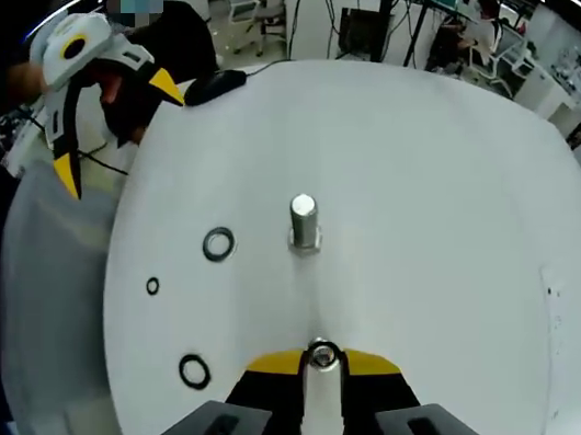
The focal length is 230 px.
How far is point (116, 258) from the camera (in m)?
0.202
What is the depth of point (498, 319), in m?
0.187
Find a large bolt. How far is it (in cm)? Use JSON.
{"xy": [304, 222], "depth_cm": 15.8}
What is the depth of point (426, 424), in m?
0.046
